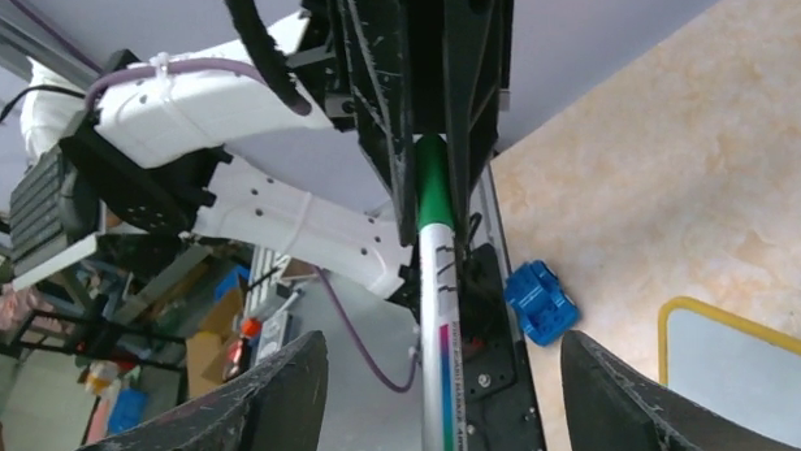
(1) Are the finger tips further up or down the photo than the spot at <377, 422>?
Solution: up
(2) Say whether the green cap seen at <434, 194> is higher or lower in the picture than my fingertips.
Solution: higher
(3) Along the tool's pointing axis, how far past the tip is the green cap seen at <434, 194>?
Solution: about 51 millimetres
